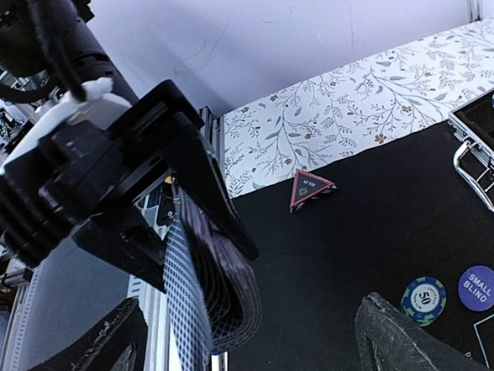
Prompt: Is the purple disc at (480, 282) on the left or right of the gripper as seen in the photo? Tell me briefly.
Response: Right, I think.

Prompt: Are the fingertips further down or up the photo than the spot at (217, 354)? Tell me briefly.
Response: The fingertips are further up in the photo.

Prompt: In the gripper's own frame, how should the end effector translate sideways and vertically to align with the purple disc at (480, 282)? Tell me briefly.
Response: It's 224 mm right and 97 mm down.

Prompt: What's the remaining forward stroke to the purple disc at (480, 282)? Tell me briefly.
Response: 69 mm.

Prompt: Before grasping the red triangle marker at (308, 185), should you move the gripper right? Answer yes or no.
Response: yes

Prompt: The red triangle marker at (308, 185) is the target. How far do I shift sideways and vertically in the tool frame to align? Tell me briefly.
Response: The gripper should go 80 mm right and 91 mm down.

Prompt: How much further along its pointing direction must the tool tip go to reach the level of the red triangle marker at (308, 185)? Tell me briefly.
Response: 262 mm or so.

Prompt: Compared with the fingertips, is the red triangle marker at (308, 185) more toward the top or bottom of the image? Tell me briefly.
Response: The red triangle marker at (308, 185) is nearer the top of the image than the fingertips.

